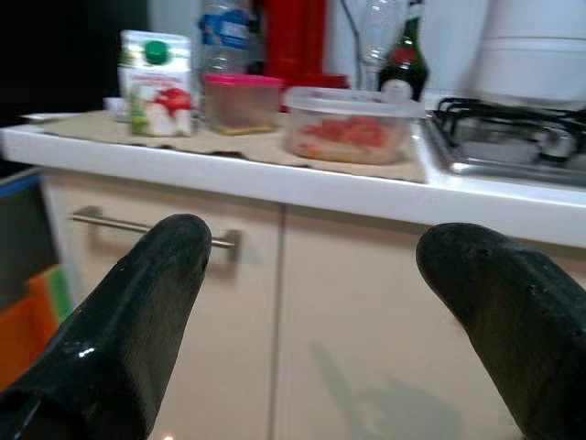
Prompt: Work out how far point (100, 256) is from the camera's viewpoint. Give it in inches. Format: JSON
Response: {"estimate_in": 18.2}

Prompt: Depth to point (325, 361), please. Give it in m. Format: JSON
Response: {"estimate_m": 0.431}

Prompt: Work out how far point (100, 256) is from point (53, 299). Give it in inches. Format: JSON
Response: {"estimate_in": 4.5}

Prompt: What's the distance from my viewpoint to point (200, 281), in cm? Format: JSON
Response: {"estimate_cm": 9.8}

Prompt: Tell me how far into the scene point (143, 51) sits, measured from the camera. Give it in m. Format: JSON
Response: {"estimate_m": 0.391}

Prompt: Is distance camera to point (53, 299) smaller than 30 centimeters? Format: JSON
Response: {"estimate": false}

